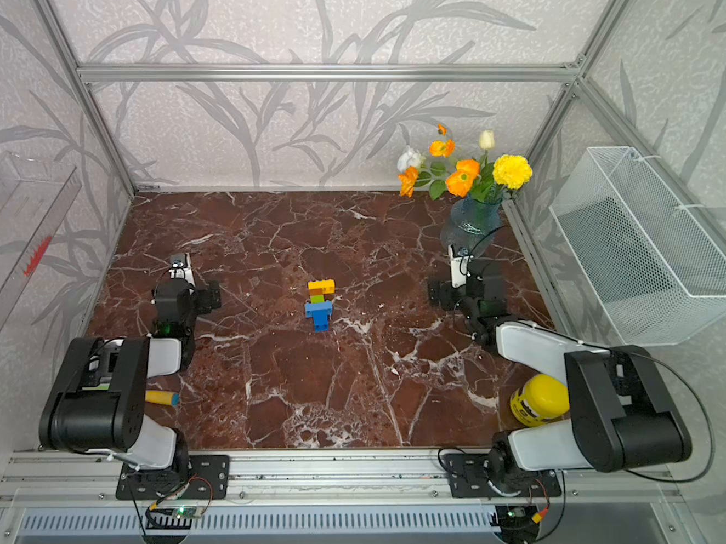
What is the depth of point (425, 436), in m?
0.800
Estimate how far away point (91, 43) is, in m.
0.920
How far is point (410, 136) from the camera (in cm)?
114.1
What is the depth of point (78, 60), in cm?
94.1
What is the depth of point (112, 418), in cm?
44.3
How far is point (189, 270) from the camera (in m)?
0.849
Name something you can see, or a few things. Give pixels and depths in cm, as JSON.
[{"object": "yellow long lego brick", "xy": [326, 286], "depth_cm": 99.4}, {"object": "blue glass vase", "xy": [470, 225], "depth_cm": 99.4}, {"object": "aluminium frame crossbar", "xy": [468, 72], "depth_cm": 98.0}, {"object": "orange yellow flower bouquet", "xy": [485, 179], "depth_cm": 88.9}, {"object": "red object in tray", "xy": [42, 247], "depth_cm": 70.1}]
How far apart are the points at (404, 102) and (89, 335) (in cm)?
96.8
